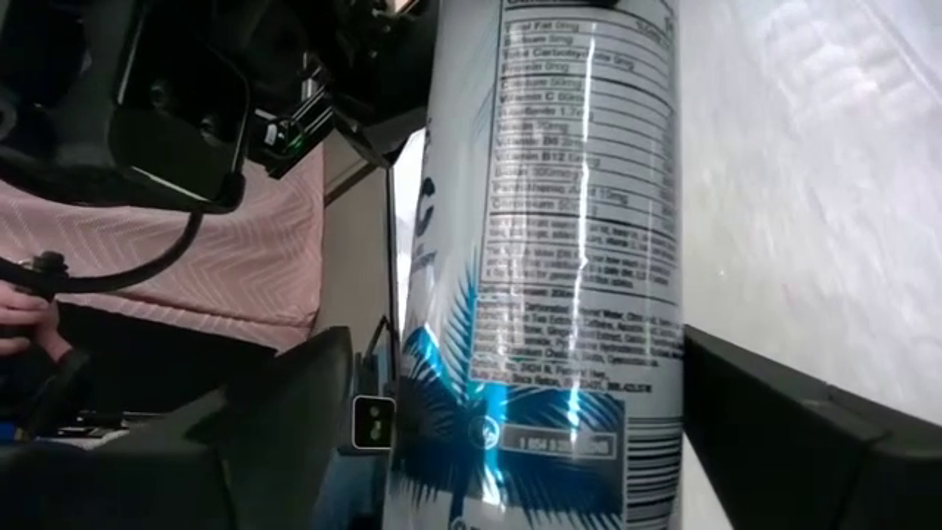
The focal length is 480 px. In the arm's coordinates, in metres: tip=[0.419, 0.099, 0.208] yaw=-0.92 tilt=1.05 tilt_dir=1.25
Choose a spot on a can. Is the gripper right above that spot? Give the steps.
Can: at (552, 265)
Going straight down, the gripper lands at: (510, 346)
Gap right in the picture ≈ 0.027 m
Gap up in the picture ≈ 0.004 m
Picture right, in the arm's axes = (cos(yaw), sin(yaw)) = (cos(-0.92), sin(-0.92)) = (0.606, -0.796)
Picture up, in the arm's axes = (-sin(yaw), cos(yaw)) = (0.796, 0.606)
Move = gap right * picture right + gap up * picture up = 0.027 * (0.606, -0.796) + 0.004 * (0.796, 0.606) = (0.020, -0.019) m
New position = tip + move = (0.419, 0.099) + (0.020, -0.019) = (0.439, 0.080) m
Length of the move = sqrt(0.020^2 + (-0.019)^2) = 0.028 m
Lined up (within 0.02 m)? 0.028 >= 0.02, so no
